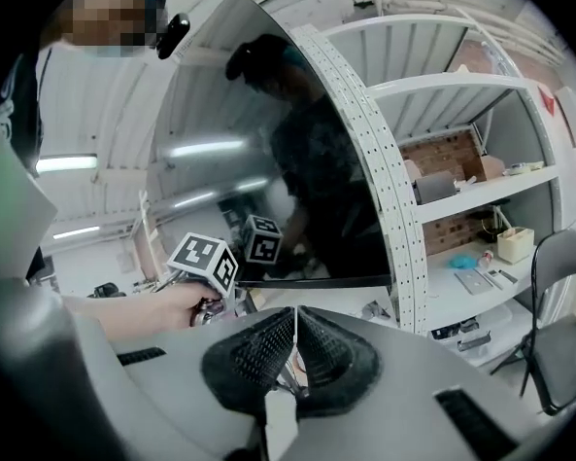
Say which is nearer to the lens: the point at (420, 189) or the point at (190, 259).
=> The point at (190, 259)
Say which is nearer to the lens: the point at (411, 172) or the point at (405, 292).
=> The point at (405, 292)
Say which is nearer to the lens: the point at (367, 121) or the point at (319, 302).
=> The point at (367, 121)
